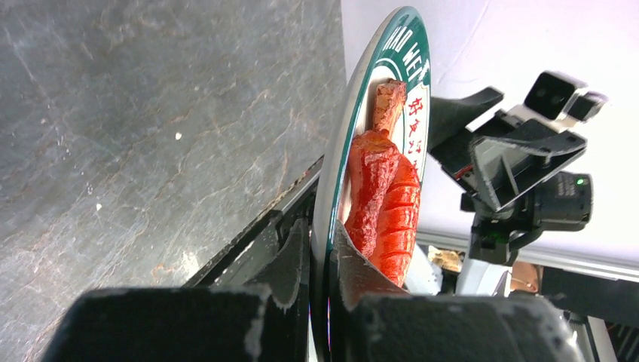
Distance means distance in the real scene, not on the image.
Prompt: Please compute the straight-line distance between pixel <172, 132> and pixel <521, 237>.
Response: Roughly 42.2cm

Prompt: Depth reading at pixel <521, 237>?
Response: Roughly 40.7cm

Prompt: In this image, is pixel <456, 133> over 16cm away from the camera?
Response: Yes

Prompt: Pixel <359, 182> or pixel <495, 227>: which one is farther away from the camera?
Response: Pixel <495, 227>

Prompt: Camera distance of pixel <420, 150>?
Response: Roughly 26.4cm

